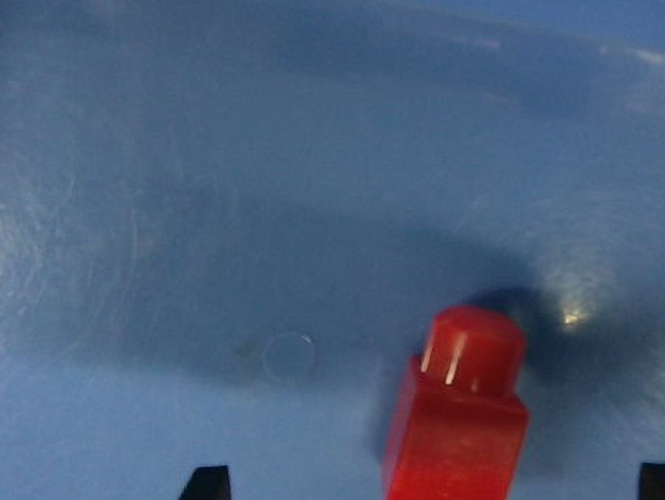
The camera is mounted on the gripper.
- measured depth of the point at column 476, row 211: 196 millimetres
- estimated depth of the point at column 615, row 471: 205 millimetres
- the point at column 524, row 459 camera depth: 207 millimetres
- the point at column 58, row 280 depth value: 205 millimetres
